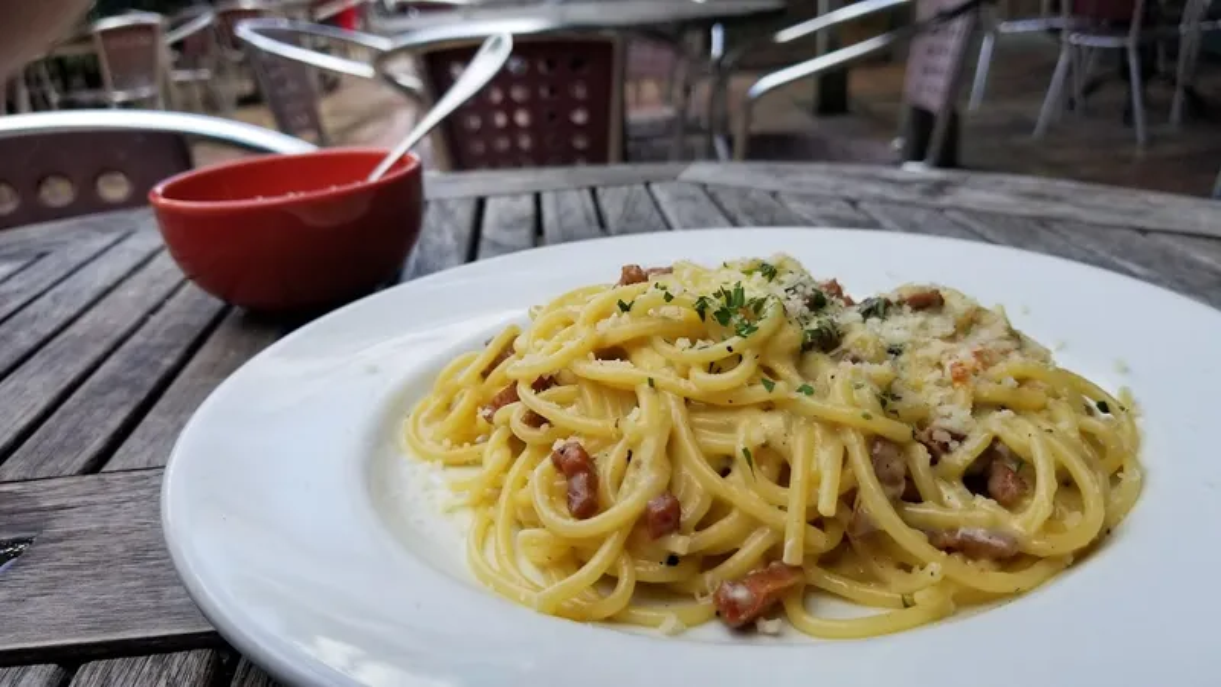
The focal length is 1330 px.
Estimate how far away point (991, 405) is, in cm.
40.6
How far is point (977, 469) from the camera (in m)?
0.403
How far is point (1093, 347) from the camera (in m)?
0.437
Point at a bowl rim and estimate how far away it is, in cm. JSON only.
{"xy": [280, 202], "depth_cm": 49.6}
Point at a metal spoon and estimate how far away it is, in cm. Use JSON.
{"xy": [454, 96], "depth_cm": 58.3}
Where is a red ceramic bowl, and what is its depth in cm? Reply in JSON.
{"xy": [292, 228], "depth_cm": 49.9}
